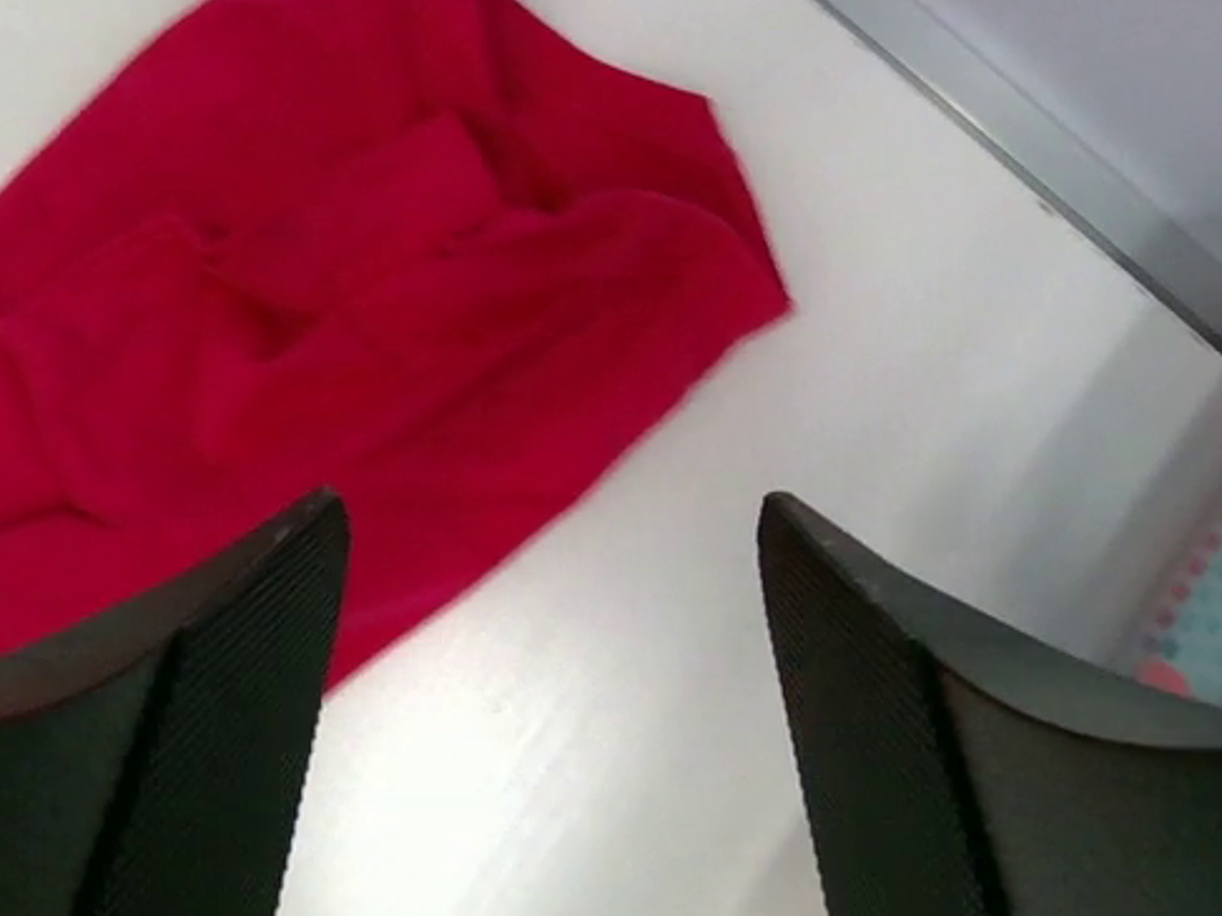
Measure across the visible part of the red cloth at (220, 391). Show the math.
Actual span ≈ 18.0 cm
Opposite edges: (21, 172), (423, 616)
Apparent span = √((423 − 21)² + (616 − 172)²) = 599 px
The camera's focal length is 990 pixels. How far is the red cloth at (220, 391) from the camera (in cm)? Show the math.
Depth = focal length × actual span ÷ apparent span = 990 × 18.0 ÷ 599 = 29.7 cm
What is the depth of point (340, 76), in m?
0.298
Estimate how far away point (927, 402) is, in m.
0.337
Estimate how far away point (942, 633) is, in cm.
9.1
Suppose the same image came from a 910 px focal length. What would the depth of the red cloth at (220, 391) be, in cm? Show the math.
Depth = focal length × actual span ÷ apparent span = 910 × 18.0 ÷ 599 = 27.3 cm
